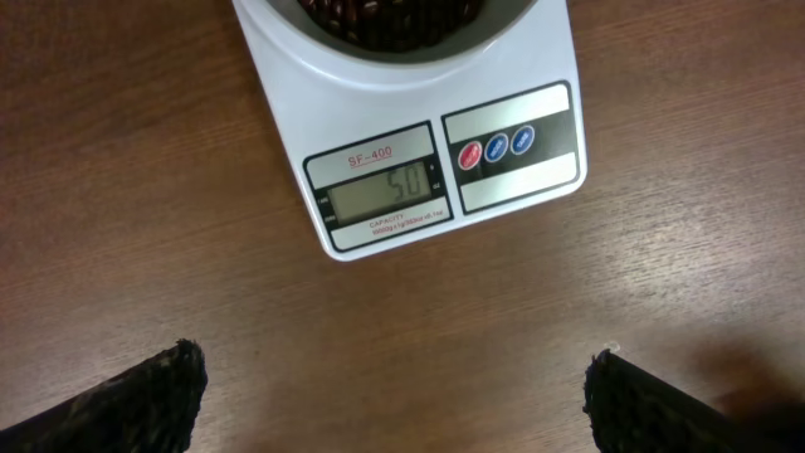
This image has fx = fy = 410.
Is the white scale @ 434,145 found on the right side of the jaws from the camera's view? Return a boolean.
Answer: true
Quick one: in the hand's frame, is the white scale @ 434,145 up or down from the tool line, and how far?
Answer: up: 0.017 meters
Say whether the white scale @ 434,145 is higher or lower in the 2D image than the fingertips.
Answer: higher
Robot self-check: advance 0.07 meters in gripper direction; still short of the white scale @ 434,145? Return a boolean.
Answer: true
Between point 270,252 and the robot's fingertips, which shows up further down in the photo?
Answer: the robot's fingertips
